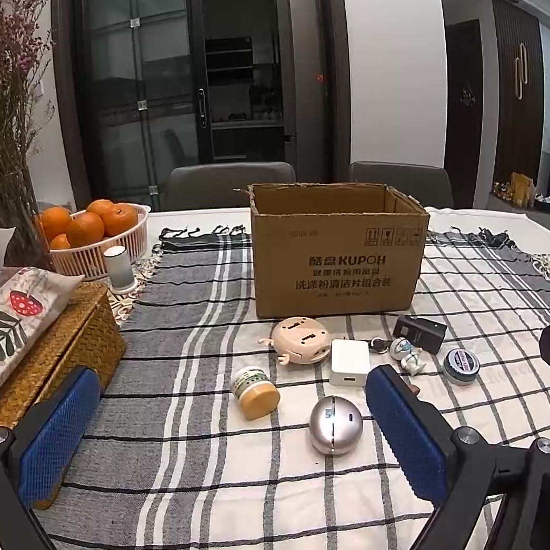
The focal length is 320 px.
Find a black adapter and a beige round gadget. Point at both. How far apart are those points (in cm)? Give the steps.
Black adapter: pixel (420, 331), depth ≈ 35.7 cm
Beige round gadget: pixel (299, 339), depth ≈ 35.4 cm
Offset across the image ≈ 16.3 cm
Depth offset = 35.7 − 35.4 = 0.3 cm
Distance = √(offset across the image² + depth offset²) = √(16.3² + 0.3²) = 16.3 cm
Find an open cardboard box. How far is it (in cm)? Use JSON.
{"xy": [339, 255], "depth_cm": 38.2}
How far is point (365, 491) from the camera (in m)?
0.22
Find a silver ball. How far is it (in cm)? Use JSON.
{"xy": [336, 425], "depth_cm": 25.9}
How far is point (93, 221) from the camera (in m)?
0.54
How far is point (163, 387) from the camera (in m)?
0.35
